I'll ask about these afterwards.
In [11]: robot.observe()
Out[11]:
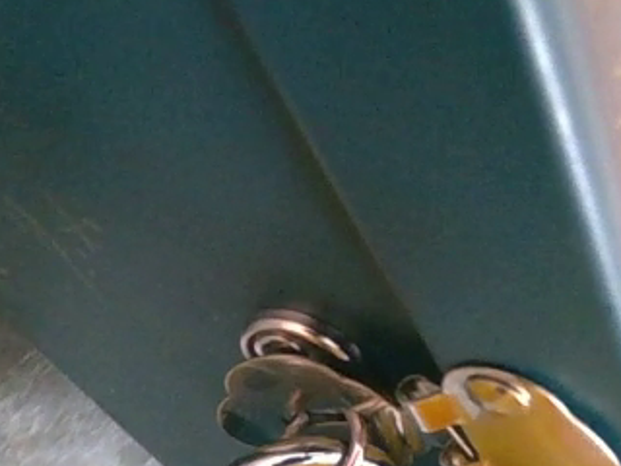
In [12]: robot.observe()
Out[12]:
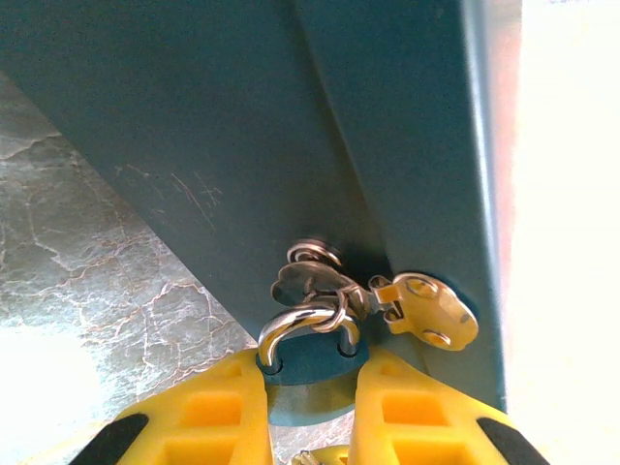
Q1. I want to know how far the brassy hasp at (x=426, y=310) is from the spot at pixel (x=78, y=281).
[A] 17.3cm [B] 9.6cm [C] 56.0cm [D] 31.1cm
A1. B

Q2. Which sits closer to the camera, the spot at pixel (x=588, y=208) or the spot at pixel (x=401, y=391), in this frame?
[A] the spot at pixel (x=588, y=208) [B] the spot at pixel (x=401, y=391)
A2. B

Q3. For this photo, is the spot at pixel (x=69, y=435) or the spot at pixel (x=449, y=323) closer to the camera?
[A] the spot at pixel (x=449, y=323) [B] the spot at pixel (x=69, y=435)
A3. A

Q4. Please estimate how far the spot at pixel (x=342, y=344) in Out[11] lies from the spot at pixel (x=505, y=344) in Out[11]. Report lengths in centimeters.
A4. 1.7cm

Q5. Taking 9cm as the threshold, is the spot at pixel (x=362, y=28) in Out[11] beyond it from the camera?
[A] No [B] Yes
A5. A

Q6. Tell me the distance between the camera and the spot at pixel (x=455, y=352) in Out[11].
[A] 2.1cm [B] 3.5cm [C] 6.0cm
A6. C

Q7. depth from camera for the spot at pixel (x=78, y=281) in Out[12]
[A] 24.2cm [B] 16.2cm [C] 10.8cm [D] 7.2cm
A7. C

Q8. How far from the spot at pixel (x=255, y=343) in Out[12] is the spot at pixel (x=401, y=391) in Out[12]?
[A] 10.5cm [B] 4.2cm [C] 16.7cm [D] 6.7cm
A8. A

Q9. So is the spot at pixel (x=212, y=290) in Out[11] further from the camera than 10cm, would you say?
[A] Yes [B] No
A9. B

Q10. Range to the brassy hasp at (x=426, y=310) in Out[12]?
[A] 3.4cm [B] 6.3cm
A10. B

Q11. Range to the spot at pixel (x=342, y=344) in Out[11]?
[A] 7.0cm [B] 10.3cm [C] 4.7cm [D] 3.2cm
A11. A

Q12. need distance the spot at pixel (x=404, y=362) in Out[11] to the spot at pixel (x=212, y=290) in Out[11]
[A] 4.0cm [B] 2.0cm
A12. B

